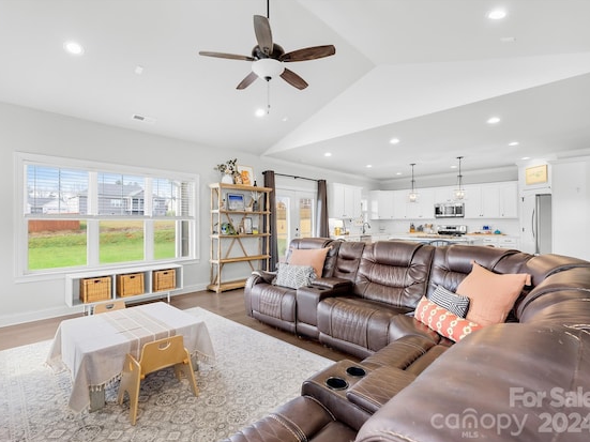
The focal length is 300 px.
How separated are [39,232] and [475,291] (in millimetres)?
5012

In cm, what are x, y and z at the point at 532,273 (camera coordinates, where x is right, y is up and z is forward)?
(169, -38, 229)

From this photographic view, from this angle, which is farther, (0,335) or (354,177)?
(354,177)

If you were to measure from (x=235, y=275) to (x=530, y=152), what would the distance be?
6.40 m

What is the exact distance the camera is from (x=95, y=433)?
1.78m

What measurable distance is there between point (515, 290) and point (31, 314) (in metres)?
5.17

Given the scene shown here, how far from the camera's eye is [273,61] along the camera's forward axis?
262 cm

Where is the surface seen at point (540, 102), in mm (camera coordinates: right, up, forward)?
(2954, 1438, 3880)

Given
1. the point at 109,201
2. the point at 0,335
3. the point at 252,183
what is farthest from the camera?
the point at 252,183

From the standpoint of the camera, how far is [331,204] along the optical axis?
833cm

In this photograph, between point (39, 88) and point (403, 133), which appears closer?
point (39, 88)

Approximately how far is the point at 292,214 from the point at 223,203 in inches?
81.5

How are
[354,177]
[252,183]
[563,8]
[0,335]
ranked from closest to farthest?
1. [563,8]
2. [0,335]
3. [252,183]
4. [354,177]

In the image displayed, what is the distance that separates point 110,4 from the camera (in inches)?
104

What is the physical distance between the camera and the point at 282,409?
133cm

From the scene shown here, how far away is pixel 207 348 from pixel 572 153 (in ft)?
24.6

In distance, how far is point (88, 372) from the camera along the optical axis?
1.87m

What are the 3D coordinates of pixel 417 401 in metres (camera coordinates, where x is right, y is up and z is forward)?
(0.17, -0.25, 0.43)

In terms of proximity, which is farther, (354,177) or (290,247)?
(354,177)

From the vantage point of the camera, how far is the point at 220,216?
5.48 m

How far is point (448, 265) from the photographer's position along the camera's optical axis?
9.51ft

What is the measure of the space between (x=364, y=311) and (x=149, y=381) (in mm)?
1872

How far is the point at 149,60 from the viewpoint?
3355mm
